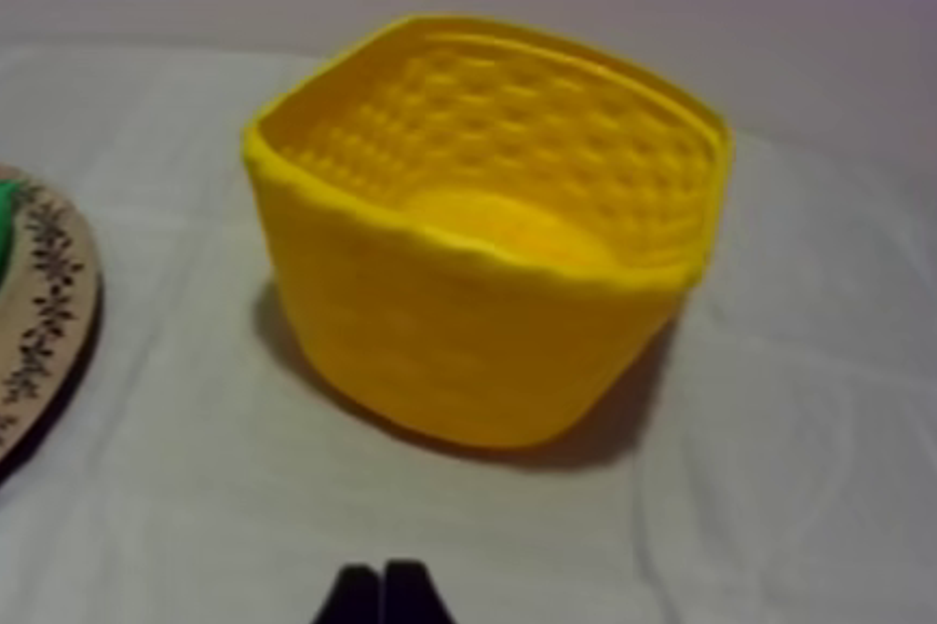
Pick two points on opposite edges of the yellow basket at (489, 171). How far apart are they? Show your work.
Physical size ≈ 16.0 cm
Edges: (246, 162), (682, 293)
Apparent size = sqrt((682 - 246)^2 + (293 - 162)^2) = 455 px
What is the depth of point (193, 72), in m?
0.563
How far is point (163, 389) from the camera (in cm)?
34.8
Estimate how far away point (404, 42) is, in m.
0.394
